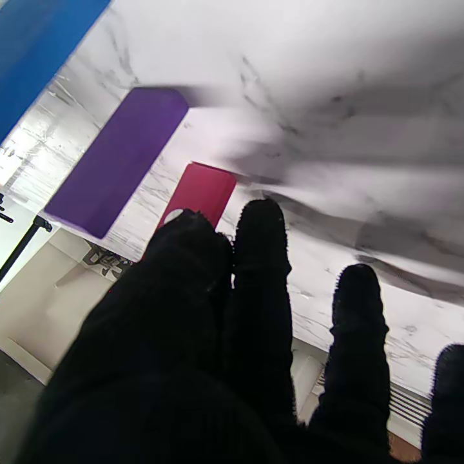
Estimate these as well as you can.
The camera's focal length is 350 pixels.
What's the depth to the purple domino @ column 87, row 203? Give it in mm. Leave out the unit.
85

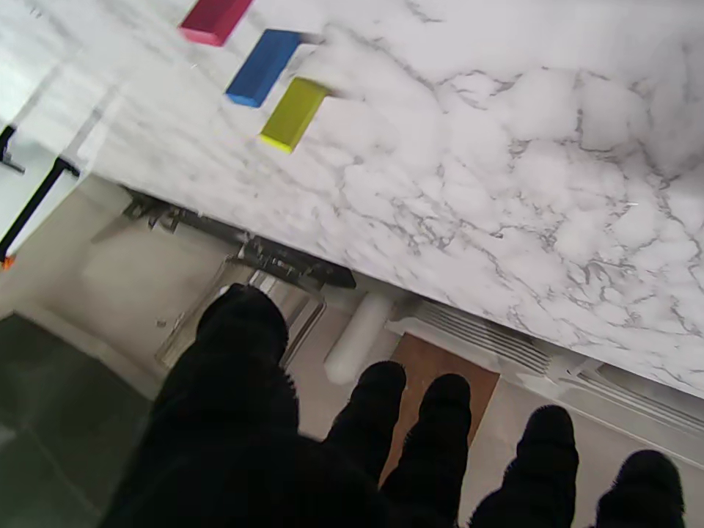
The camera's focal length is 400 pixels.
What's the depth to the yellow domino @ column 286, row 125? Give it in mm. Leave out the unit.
227

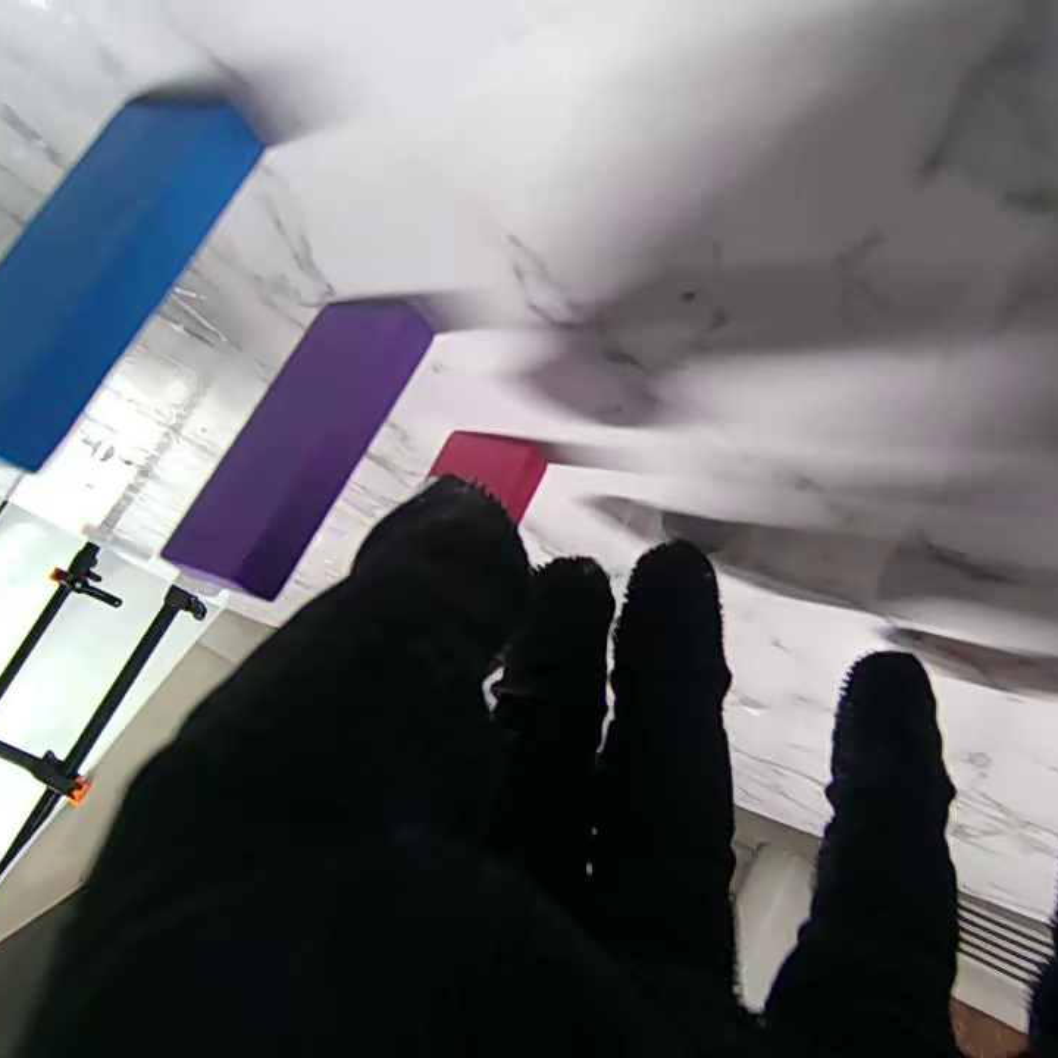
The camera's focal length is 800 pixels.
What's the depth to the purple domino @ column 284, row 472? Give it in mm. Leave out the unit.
102

